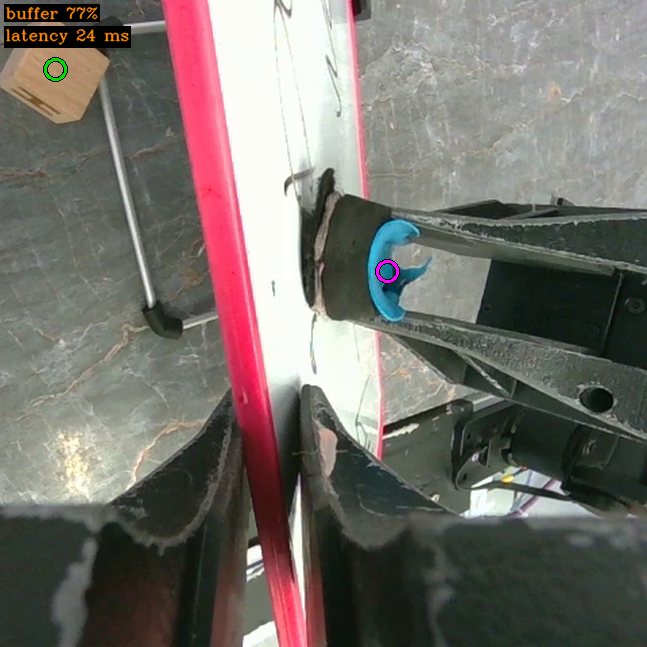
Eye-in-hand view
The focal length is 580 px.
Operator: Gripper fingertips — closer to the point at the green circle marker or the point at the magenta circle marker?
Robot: The point at the magenta circle marker.
